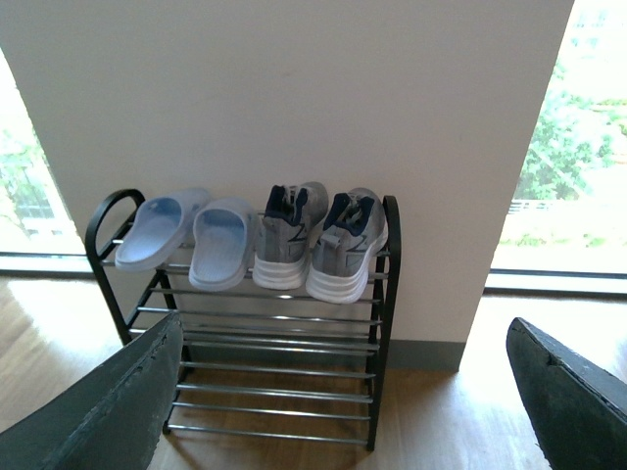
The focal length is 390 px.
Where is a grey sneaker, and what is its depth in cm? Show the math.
Location: (297, 208)
Opposite edges: (273, 287), (303, 184)
Apparent size = sqrt((303 - 273)^2 + (287 - 184)^2) = 107 px
True size: about 14.8 cm
Depth = focal length * true size / apparent size = 390 * 14.8 / 107 = 53.9 cm
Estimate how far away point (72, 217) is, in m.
0.707
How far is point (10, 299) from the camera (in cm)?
132.3
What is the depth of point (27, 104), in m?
0.590
